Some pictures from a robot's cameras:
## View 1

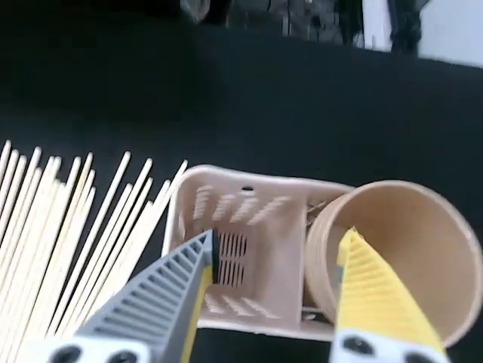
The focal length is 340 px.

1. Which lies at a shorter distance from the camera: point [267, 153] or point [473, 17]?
Point [267, 153]
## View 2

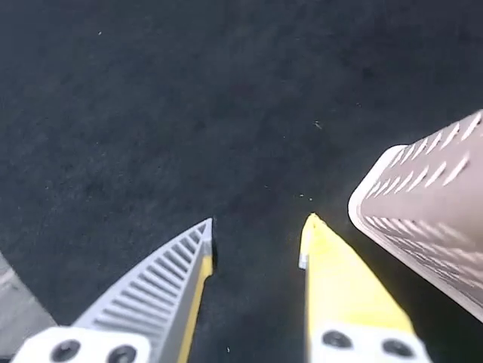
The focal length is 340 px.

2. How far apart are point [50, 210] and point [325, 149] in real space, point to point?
21.7 centimetres
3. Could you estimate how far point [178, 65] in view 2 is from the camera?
27.4 centimetres
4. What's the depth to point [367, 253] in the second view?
25.0 centimetres
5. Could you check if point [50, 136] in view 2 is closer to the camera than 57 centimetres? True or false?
True
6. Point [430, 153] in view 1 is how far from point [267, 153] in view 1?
19.1 centimetres
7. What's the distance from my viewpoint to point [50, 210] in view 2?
26.6 centimetres
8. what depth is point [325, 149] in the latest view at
26.0 centimetres
